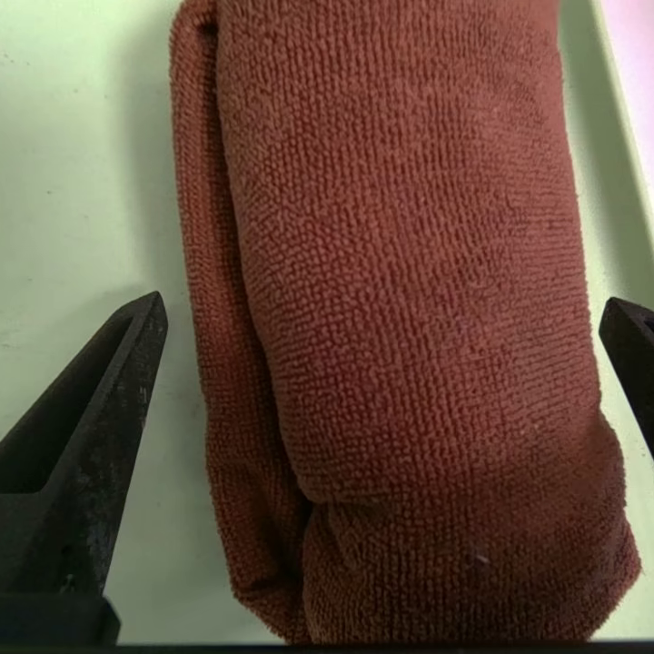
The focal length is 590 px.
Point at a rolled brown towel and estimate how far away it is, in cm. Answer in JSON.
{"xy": [395, 319], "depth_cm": 8.6}
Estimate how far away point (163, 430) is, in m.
0.14
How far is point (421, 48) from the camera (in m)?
0.09
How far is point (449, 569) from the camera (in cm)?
8.7
